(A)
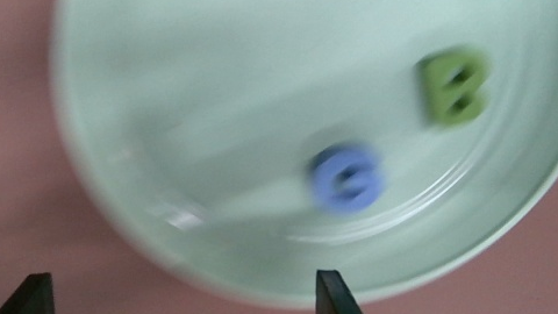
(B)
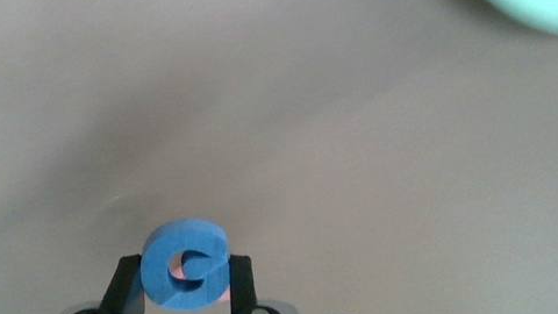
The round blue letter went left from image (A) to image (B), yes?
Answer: yes
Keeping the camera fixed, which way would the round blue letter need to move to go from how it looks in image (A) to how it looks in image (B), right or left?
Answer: left
